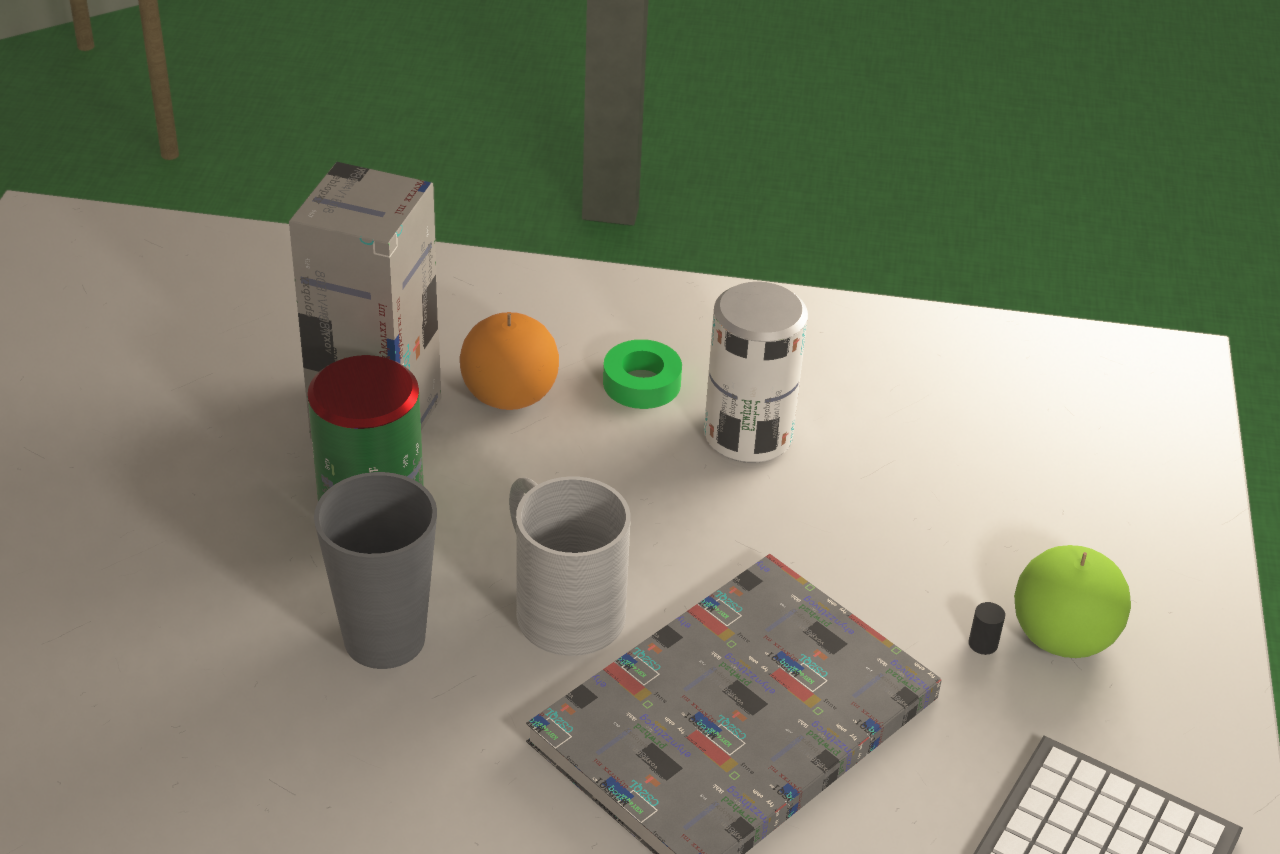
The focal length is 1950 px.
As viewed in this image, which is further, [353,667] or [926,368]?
[926,368]

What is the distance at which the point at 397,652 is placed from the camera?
125.5 cm

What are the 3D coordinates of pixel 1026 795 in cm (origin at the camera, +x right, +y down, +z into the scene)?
(23.5, 22.4, 118.6)

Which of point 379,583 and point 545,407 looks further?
point 545,407

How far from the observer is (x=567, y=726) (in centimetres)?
121.0

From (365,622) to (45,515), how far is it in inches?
11.01

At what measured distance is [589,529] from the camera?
129.7 cm

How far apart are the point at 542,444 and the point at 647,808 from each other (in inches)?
13.80

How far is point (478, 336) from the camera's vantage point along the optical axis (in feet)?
4.675

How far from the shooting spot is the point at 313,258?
4.301ft

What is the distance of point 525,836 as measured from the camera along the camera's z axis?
1170 mm

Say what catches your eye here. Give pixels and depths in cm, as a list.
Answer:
- cup (380, 582): 119.8 cm
- can (754, 371): 136.3 cm

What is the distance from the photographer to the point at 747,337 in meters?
1.345

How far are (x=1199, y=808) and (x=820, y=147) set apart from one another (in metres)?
2.141

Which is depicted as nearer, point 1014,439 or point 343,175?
point 343,175

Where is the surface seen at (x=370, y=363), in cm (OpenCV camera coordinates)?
(-18.3, -4.3, 132.2)

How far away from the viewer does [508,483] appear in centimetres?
139.9

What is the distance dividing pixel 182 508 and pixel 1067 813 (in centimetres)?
63.4
